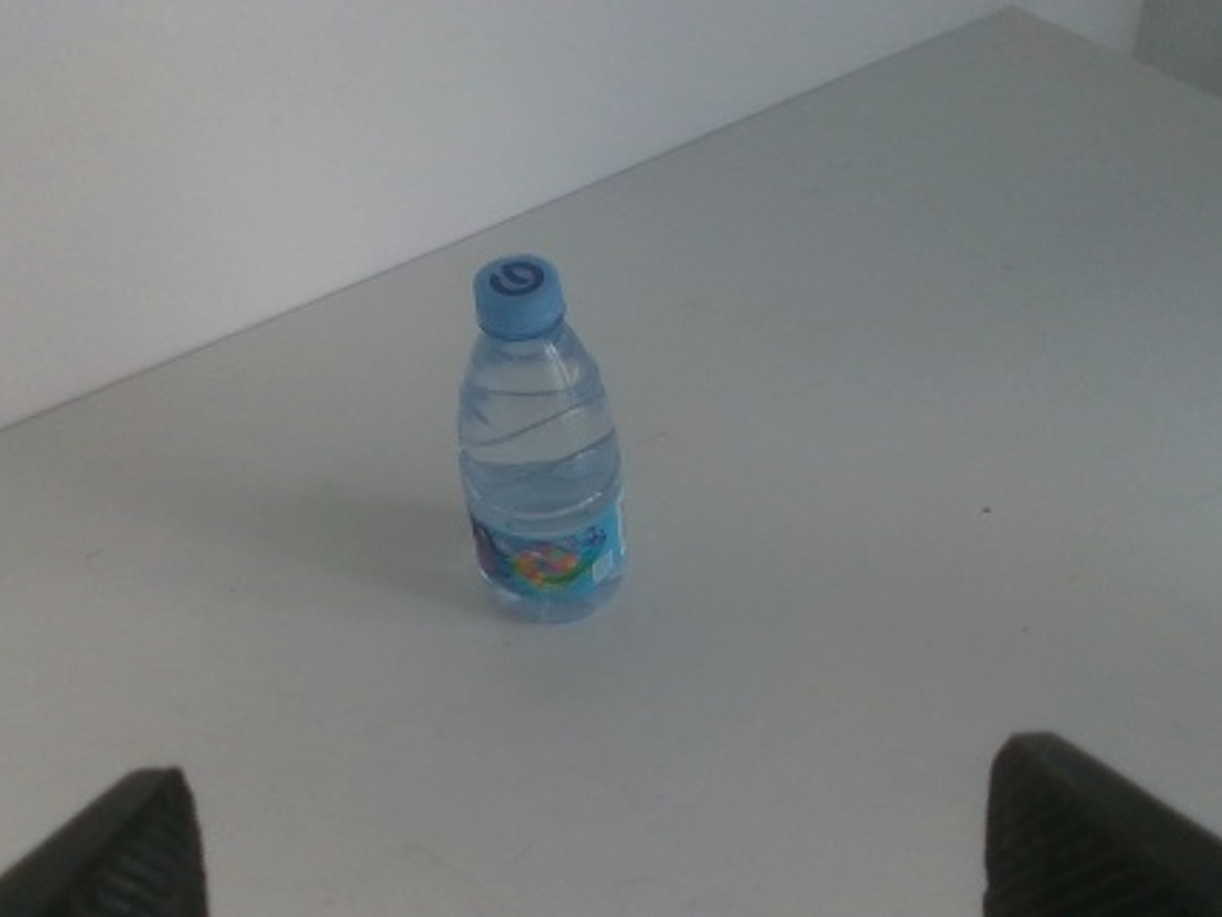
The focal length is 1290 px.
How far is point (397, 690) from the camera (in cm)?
53.7
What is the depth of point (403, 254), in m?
0.748
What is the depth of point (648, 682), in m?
0.528
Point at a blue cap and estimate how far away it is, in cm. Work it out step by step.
Location: (517, 283)
Edge pixels: (477, 304), (559, 290)
Apparent size = sqrt((559 - 477)**2 + (304 - 290)**2) = 83 px
Real size ~ 2.9 cm
Distance from the camera = focal length * real size / apparent size = 1290 * 2.9 / 83 = 45.1 cm
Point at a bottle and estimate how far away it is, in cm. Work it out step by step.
Location: (536, 425)
Edge pixels: (460, 451), (615, 426)
Apparent size = sqrt((615 - 460)**2 + (451 - 426)**2) = 157 px
Real size ~ 6.0 cm
Distance from the camera = focal length * real size / apparent size = 1290 * 6.0 / 157 = 49.3 cm
